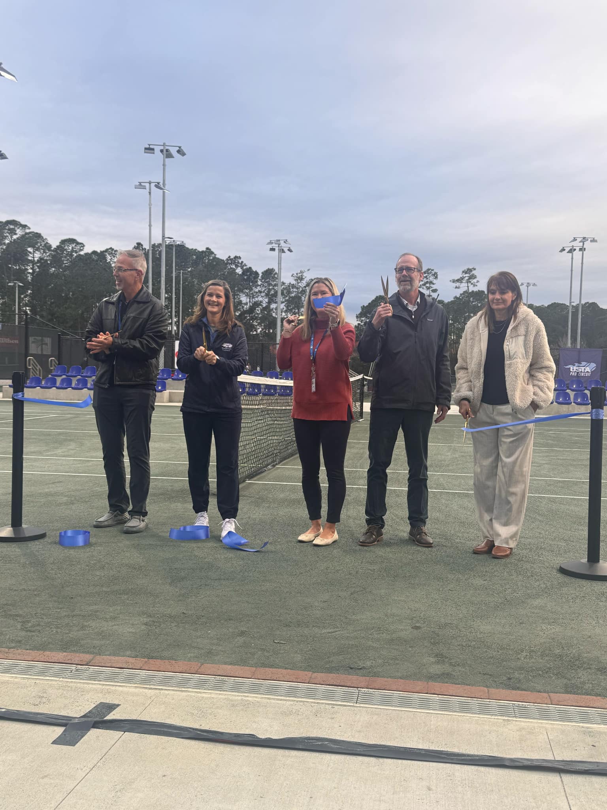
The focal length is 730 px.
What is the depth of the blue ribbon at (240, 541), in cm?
517.8
